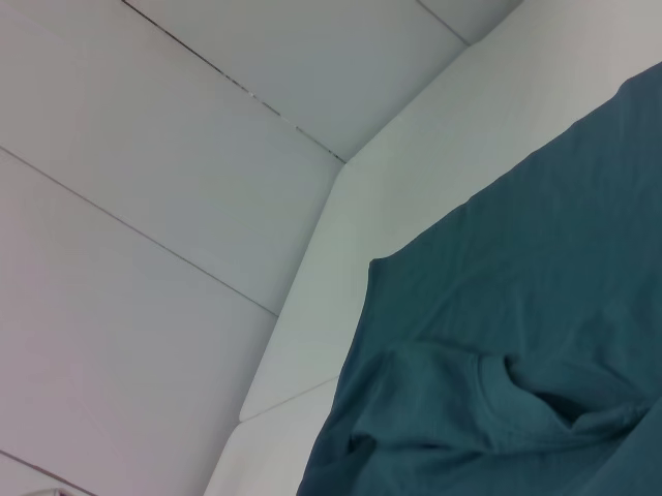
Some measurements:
- Which one is closer up, point (300, 466) or the shirt @ (517, 342)?
- The shirt @ (517, 342).
- If I'm looking through this camera, how far away is point (176, 255), in mm?
- 1102 mm.
- Point (316, 73) — depth, in mm?
- 1216 mm.
- What's the camera depth reading for point (345, 23), in mm?
- 1109 mm.
- Is point (136, 357) more than 700 mm from where the picture was taken?
- Yes.
- Point (378, 18) and the shirt @ (517, 342): distance, in mm?
- 767 mm.
